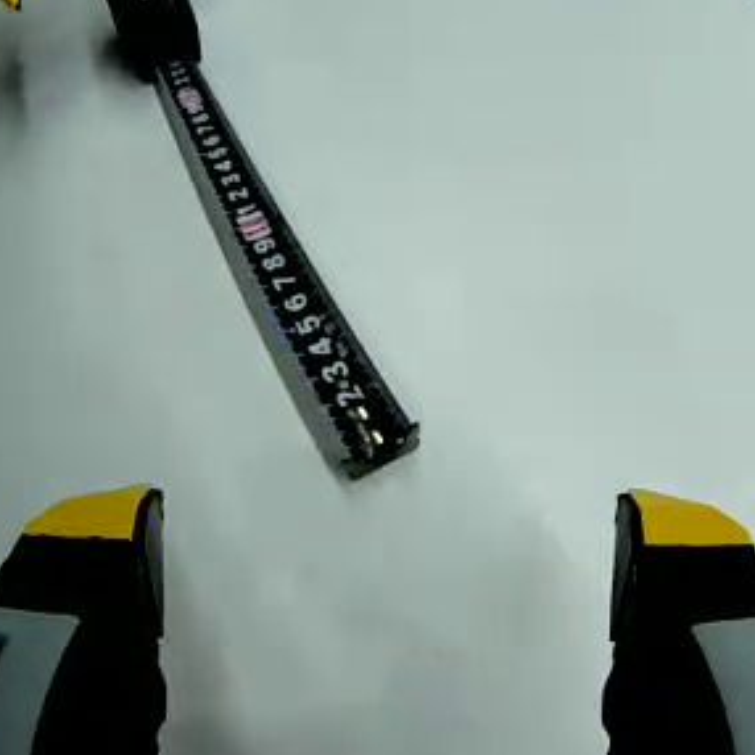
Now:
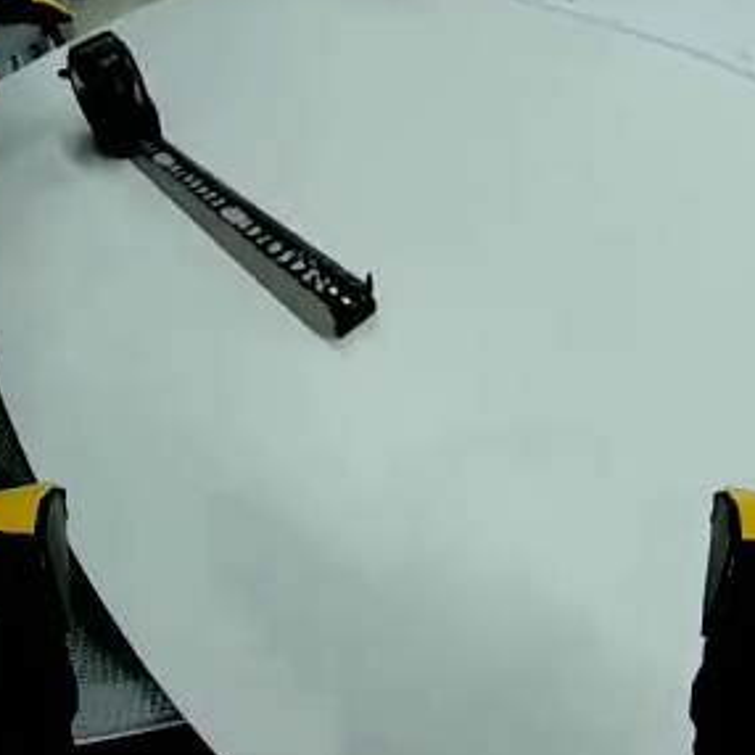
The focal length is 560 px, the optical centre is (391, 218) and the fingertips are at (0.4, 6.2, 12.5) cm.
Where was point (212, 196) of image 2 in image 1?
[219, 154]
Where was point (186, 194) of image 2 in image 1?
[199, 150]
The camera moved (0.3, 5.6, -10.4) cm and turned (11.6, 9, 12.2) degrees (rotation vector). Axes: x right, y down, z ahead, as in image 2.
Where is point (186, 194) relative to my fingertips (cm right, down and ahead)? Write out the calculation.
Match in image 1: (199, 150)
Lens distortion: small
With the camera's turn undone = (199, 150) rotated by (-11.6, -9, -12.2) degrees = (95, 318)
Shift in y = 318 - 194 = 124 px
Pixels from centre = 318 - 218 = 100 px
Depth = (focal length * move down - pixels from centre * move ahead) / shift = (560 * 5.6 - 100 * (-10.4)) / 124 = (3136 - (-1040)) / 124 = 4176 / 124 = 33.7 cm
Right of the camera: about -13.0 cm
Down from the camera: about -1.6 cm
Offset = (right, down, depth) - fingertips = (-13.0, -1.6, 33.7) - (0.4, 6.2, 12.5) = (-13.4, -7.8, 21.2) cm
Is that point where the fingertips would close? no
